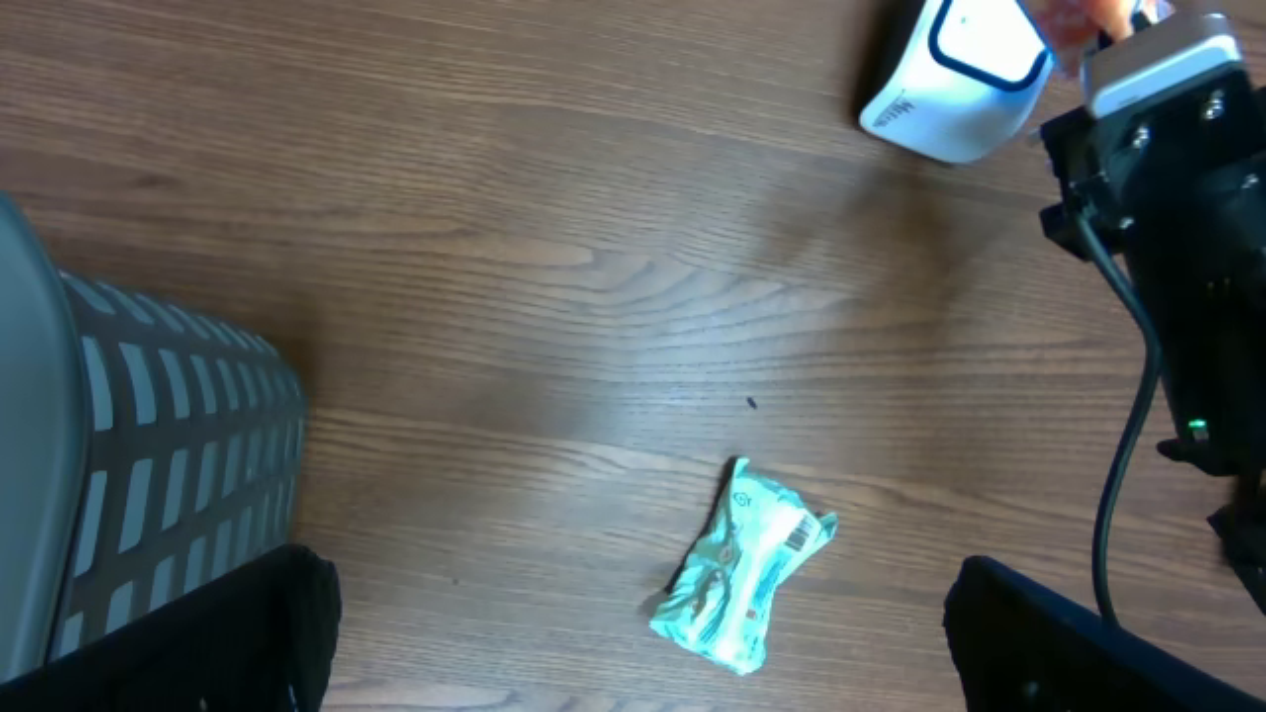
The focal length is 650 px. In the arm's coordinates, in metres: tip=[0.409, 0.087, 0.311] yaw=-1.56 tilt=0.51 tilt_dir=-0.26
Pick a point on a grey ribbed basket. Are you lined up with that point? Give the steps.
Grey ribbed basket: at (139, 475)
Spot straight below the gripper: (560, 425)
Gap right in the image ≈ -0.129 m
Gap up in the image ≈ -0.001 m
Image right, in the arm's axes = (cos(yaw), sin(yaw)) = (cos(-1.56), sin(-1.56)) = (0.011, -1.000)
Image up, in the arm's axes = (-sin(yaw), cos(yaw)) = (1.000, 0.011)
Move = gap right × image right + gap up × image up = -0.129 × (0.011, -1.000) + (-0.001) × (1.000, 0.011) = (-0.002, 0.129) m
Goal = tip + move = (0.409, 0.087) + (-0.002, 0.129) = (0.407, 0.216) m
Length of the move = √((-0.002)² + 0.129²) = 0.129 m
Lined up (within 0.02 m)? 0.129 ≥ 0.02, so no
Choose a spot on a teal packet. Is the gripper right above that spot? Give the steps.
Teal packet: at (742, 584)
Spot straight below the gripper: (560, 425)
Gap right in the image ≈ 0.110 m
Gap up in the image ≈ -0.094 m
Image right, in the arm's axes = (cos(yaw), sin(yaw)) = (cos(-1.56), sin(-1.56)) = (0.011, -1.000)
Image up, in the arm's axes = (-sin(yaw), cos(yaw)) = (1.000, 0.011)
Move = gap right × image right + gap up × image up = 0.110 × (0.011, -1.000) + (-0.094) × (1.000, 0.011) = (-0.093, -0.111) m
Goal = tip + move = (0.409, 0.087) + (-0.093, -0.111) = (0.316, -0.024) m
Length of the move = √((-0.093)² + (-0.111)²) = 0.145 m
Lined up (within 0.02 m)? 0.145 ≥ 0.02, so no
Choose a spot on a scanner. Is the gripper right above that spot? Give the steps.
Scanner: at (960, 80)
Spot straight below the gripper: (560, 425)
Gap right in the image ≈ 0.226 m
Gap up in the image ≈ 0.209 m
Image right, in the arm's axes = (cos(yaw), sin(yaw)) = (cos(-1.56), sin(-1.56)) = (0.011, -1.000)
Image up, in the arm's axes = (-sin(yaw), cos(yaw)) = (1.000, 0.011)
Move = gap right × image right + gap up × image up = 0.226 × (0.011, -1.000) + 0.209 × (1.000, 0.011) = (0.211, -0.224) m
Goal = tip + move = (0.409, 0.087) + (0.211, -0.224) = (0.620, -0.137) m
Length of the move = √(0.211² + (-0.224)²) = 0.308 m
Lined up (within 0.02 m)? 0.308 ≥ 0.02, so no
